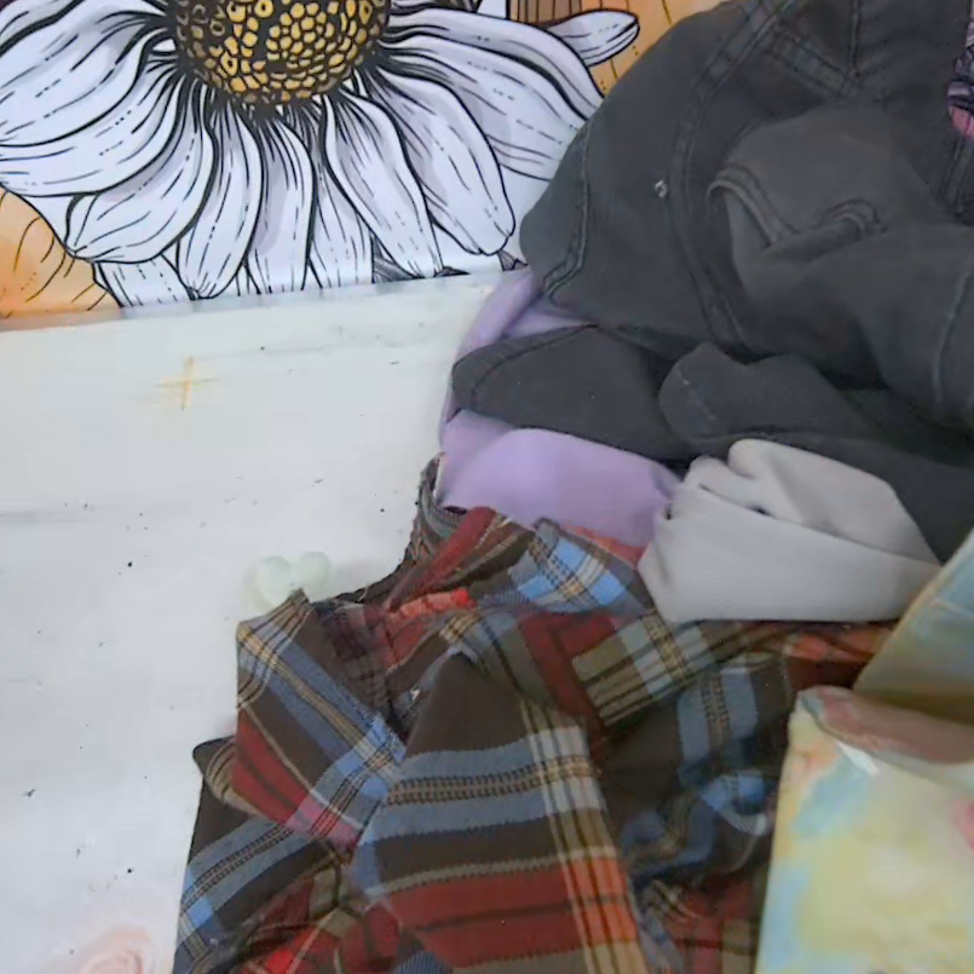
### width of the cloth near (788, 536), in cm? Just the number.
4.3

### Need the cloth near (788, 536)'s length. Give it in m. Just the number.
0.062

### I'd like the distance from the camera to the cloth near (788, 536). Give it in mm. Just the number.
191

